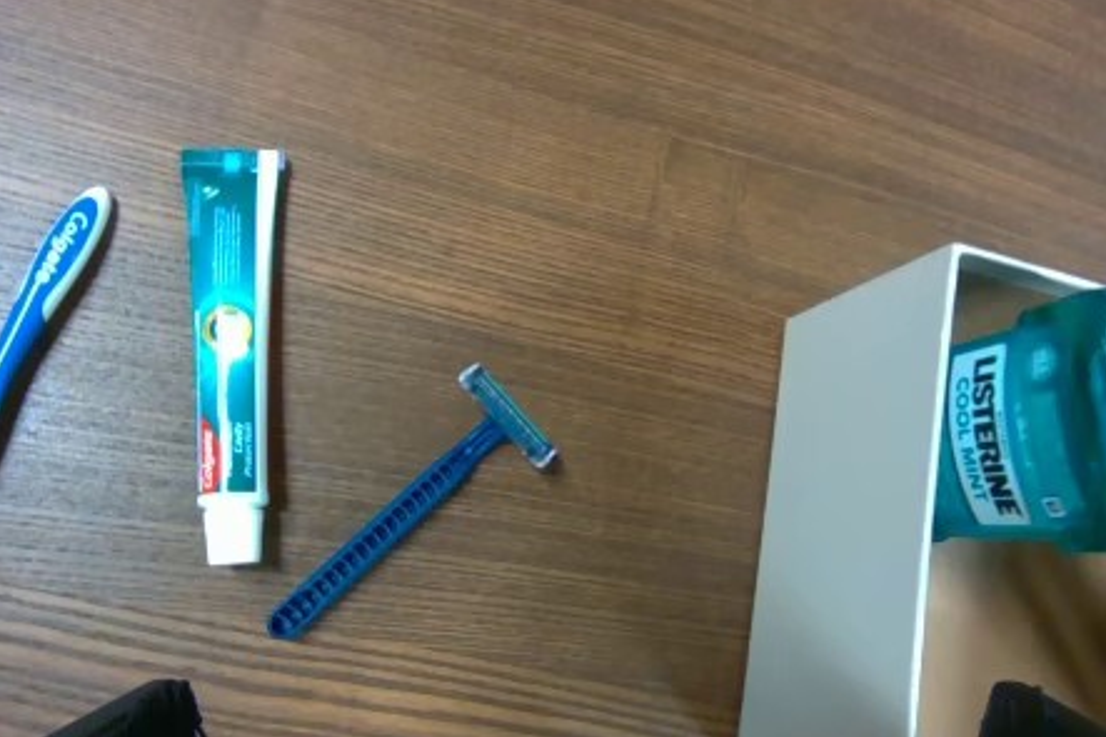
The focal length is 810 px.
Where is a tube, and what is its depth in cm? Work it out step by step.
Pixel: (228, 173)
Edges: (233, 151), (233, 563)
Size in pixels = 563 - 151 = 412 px
Physical size: about 14.1 cm
Distance from the camera = focal length * physical size / size in pixels = 810 * 14.1 / 412 = 27.7 cm
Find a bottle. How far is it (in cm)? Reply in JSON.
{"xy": [1094, 415], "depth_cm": 21.8}
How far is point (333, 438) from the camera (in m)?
0.285
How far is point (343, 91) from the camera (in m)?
0.300
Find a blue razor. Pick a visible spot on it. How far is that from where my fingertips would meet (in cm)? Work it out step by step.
Where the fingertips would meet: at (585, 721), depth: about 9.5 cm
Blue razor: at (505, 428), depth: about 29.1 cm
Ahead = object depth - fingertip depth = 29.1 - 9.5 = 19.6 cm
Right of the fingertips: about -3.0 cm
Down from the fingertips: about -3.6 cm
Total distance = sqrt(ahead^2 + right^2 + down^2) = sqrt(19.6^2 + (-3.0)^2 + (-3.6)^2) = 20.2 cm
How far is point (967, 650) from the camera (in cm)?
34.7
